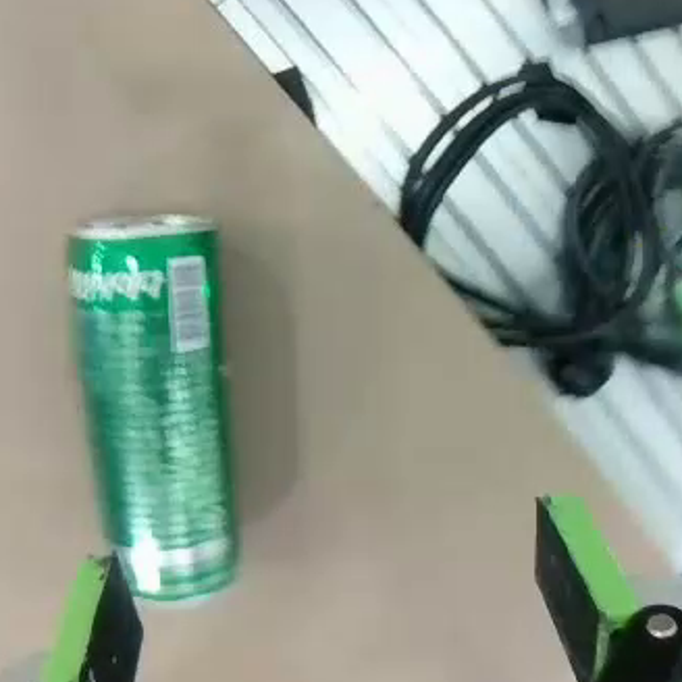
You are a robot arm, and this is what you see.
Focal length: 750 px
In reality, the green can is 4 centimetres wide.
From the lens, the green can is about 22 centimetres away.
